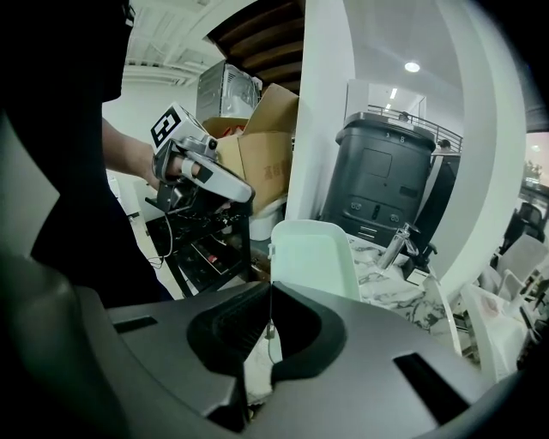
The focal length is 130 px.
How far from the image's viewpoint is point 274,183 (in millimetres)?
857

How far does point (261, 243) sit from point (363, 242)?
909mm

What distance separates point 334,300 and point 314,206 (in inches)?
43.08

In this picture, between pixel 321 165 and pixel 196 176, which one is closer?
pixel 196 176

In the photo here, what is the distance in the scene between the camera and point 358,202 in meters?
0.641

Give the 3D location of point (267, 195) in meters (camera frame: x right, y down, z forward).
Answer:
(-0.045, -0.139, 0.833)

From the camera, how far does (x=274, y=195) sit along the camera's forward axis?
0.892m

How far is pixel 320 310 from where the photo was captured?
0.058m

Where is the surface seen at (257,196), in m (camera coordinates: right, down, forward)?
(-0.098, -0.123, 0.768)

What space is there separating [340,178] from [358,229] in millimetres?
317

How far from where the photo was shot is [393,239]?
0.318 metres

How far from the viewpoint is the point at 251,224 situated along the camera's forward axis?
1163 millimetres

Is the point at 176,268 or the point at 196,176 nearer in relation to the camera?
the point at 196,176

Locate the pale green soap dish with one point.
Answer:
(312,258)

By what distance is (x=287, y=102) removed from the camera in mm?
537

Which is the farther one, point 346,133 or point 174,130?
point 346,133

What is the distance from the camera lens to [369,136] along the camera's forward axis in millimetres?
505

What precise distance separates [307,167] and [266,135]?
0.987ft
